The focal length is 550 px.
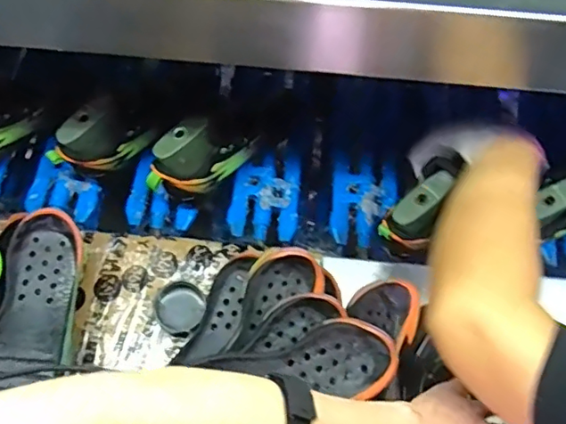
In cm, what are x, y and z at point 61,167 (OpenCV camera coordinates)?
(-31.0, -6.2, 77.5)

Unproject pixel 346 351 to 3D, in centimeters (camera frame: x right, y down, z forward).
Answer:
(6.2, 13.6, 53.9)

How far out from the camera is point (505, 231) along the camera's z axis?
1.486 feet

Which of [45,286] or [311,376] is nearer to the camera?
[311,376]

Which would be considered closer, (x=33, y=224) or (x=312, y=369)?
(x=312, y=369)

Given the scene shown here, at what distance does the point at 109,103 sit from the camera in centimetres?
67.2

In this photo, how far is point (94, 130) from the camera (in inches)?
26.95

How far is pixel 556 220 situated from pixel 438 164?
169 millimetres

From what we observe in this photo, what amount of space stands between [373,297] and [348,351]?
10.9 centimetres

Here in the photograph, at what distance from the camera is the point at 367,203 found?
2.519 ft

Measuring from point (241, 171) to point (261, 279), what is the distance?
0.721ft

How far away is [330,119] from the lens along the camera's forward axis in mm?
867

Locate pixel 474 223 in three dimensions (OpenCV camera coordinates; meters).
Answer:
(0.164, 0.010, 0.473)

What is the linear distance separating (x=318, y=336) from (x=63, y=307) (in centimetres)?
29.5

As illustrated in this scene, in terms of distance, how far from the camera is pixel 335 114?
2.823ft

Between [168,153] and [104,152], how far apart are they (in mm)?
114

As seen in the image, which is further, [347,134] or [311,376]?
[347,134]

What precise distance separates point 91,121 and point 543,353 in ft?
1.801

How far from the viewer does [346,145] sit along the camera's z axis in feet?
2.875

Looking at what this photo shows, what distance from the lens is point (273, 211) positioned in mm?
761

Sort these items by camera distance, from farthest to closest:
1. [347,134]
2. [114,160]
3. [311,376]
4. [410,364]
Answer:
[347,134]
[114,160]
[410,364]
[311,376]

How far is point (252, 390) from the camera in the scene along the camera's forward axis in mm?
355

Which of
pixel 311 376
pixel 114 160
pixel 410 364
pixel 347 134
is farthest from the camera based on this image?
pixel 347 134
